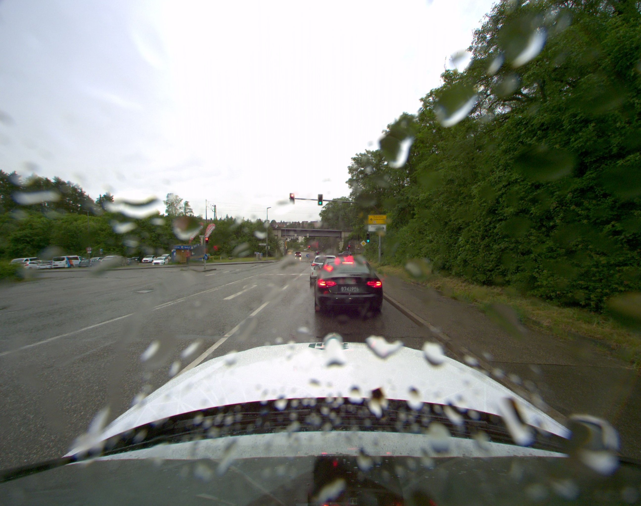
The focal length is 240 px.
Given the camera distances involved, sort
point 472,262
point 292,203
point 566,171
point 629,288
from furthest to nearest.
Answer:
1. point 292,203
2. point 472,262
3. point 566,171
4. point 629,288

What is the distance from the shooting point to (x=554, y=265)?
213 inches

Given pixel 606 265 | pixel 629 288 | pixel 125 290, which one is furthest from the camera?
pixel 125 290

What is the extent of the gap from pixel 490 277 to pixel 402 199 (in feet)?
47.8

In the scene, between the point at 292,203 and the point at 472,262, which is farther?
the point at 292,203

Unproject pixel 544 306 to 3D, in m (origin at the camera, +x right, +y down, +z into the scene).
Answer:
(4.95, 1.22, 5.40)

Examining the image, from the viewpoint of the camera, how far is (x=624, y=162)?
4.00 metres

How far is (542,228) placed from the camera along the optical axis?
5.97m

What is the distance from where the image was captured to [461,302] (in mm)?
7205

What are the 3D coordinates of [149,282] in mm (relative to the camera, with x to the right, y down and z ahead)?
(-10105, 1762, 13799)

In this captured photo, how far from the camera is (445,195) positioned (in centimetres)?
1082

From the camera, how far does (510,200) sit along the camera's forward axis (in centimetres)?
667

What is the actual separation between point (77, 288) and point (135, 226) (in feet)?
166

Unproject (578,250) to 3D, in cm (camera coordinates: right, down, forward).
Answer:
(517, -2, 489)

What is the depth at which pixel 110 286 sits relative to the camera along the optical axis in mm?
12319

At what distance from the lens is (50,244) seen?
170 ft

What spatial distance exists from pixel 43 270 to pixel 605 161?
176 feet

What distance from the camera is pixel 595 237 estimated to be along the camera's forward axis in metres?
5.57

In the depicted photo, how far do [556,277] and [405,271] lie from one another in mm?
9318

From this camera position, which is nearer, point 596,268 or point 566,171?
point 596,268

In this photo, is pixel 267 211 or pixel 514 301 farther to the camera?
pixel 267 211

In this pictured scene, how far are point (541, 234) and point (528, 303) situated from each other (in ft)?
5.59

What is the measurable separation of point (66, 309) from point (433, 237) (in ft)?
45.7
